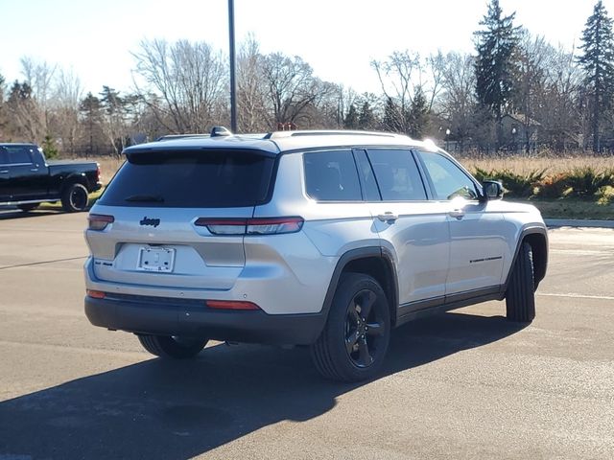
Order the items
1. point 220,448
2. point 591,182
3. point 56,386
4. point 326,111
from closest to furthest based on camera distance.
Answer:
point 220,448
point 56,386
point 591,182
point 326,111

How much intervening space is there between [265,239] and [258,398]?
1208 mm

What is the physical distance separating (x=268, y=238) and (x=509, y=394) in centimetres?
202

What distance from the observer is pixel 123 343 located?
24.0ft

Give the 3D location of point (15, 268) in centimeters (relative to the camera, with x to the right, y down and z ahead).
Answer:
(-449, 60, 1231)

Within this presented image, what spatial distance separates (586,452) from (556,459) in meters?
0.22

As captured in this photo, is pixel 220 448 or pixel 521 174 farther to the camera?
pixel 521 174

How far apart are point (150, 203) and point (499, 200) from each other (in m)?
3.63

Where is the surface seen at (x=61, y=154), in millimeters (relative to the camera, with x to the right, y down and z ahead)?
(-21574, -6628, 70250)

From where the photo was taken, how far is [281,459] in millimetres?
4441

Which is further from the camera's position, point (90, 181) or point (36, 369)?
point (90, 181)

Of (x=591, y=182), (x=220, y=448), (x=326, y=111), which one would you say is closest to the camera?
(x=220, y=448)

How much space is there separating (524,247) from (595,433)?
332 centimetres

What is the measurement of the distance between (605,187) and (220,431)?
1986 cm

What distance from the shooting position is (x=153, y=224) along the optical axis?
17.8 ft

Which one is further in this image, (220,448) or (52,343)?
(52,343)

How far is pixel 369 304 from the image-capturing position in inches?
233

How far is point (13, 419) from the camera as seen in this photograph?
5.22m

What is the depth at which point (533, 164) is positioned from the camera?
2666 cm

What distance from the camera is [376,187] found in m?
6.23

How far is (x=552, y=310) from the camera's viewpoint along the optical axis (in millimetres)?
8453

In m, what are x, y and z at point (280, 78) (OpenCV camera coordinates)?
(-2.18, -12.59, 66.06)

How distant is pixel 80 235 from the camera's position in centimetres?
1747
